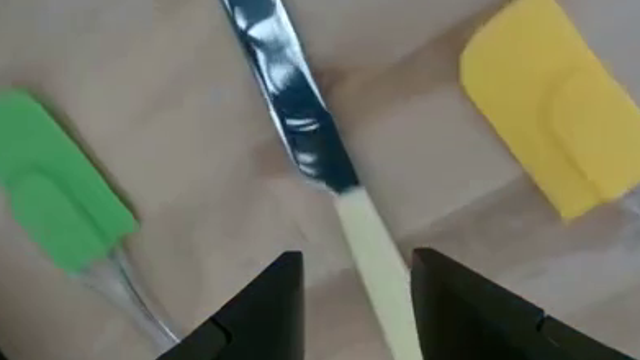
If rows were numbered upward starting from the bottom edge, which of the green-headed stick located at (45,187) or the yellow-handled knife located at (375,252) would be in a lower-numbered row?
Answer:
the yellow-handled knife
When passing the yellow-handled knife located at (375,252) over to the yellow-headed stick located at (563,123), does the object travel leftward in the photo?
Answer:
no
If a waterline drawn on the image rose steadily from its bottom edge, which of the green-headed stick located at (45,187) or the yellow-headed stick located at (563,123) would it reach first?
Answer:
the green-headed stick
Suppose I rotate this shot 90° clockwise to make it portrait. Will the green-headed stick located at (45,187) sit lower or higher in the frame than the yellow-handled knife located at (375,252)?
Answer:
higher
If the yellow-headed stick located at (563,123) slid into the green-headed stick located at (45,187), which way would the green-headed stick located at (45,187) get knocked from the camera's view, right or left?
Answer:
left
